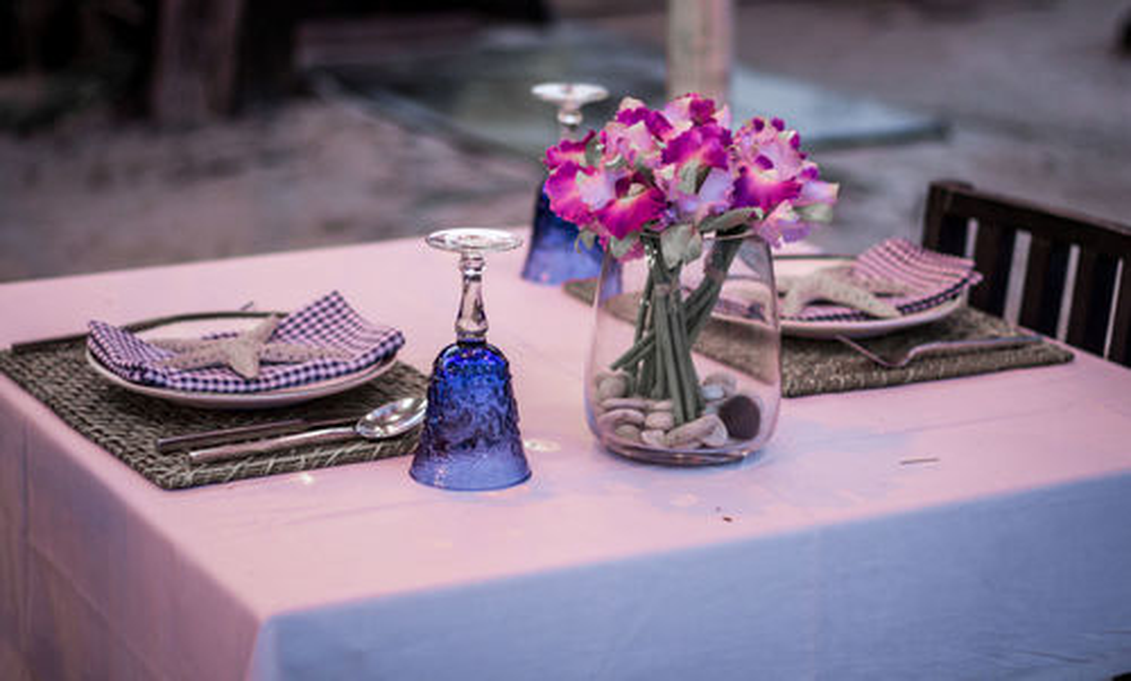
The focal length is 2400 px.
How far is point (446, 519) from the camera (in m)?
1.52
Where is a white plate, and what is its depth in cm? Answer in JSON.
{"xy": [234, 399], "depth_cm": 165.5}
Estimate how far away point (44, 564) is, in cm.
168.7
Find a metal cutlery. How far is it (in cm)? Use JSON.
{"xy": [340, 430], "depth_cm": 163.0}
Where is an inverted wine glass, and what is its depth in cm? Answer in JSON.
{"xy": [471, 385], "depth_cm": 154.8}
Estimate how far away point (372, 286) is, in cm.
204.7
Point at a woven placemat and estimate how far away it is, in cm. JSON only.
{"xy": [860, 369], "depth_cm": 180.1}
